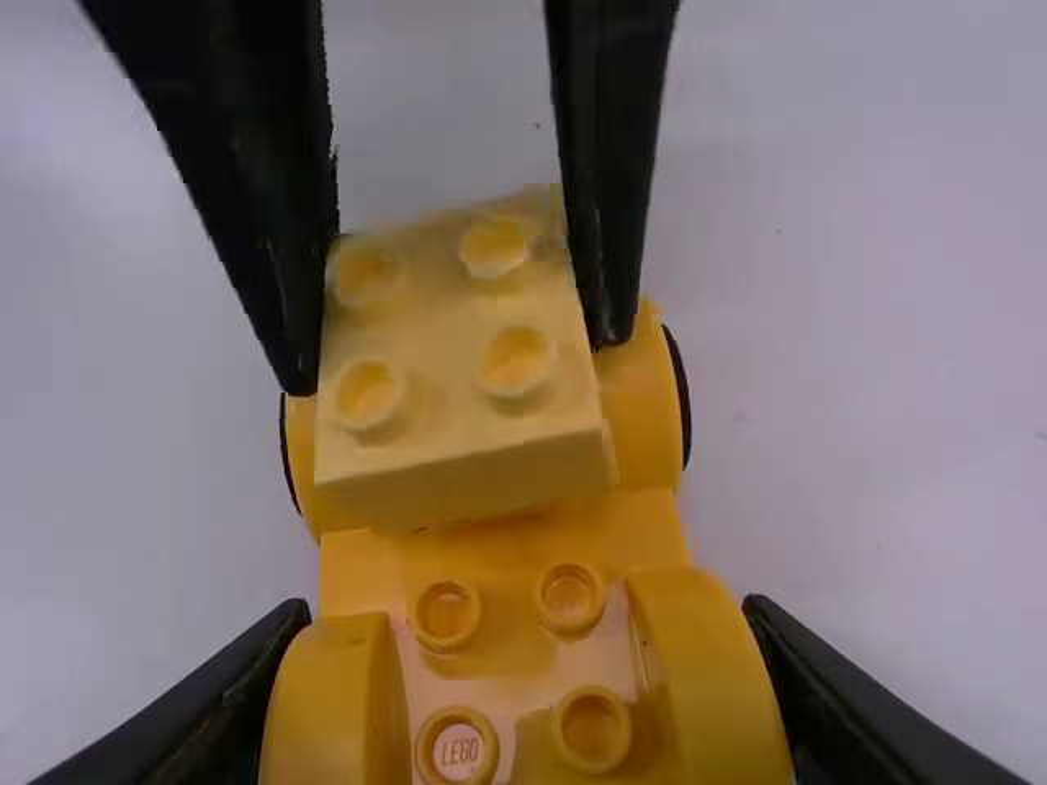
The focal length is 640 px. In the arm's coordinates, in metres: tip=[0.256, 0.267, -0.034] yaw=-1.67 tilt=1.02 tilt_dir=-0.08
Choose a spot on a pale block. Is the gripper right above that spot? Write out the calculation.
Pale block: at (458, 368)
Spot straight below the gripper: (530, 635)
Gap right in the picture ≈ -0.007 m
Gap up in the picture ≈ 0.020 m
Picture right, in the arm's axes = (cos(yaw), sin(yaw)) = (cos(-1.67), sin(-1.67)) = (-0.099, -0.995)
Picture up, in the arm's axes = (-sin(yaw), cos(yaw)) = (0.995, -0.099)
Move = gap right · picture right + gap up · picture up = -0.007 · (-0.099, -0.995) + 0.020 · (0.995, -0.099) = (0.021, 0.005) m
Goal = tip + move = (0.256, 0.267) + (0.021, 0.005) = (0.277, 0.272) m
Length of the move = √(0.021² + 0.005²) = 0.022 m
Lined up (within 0.02 m)? 0.022 ≥ 0.02, so no
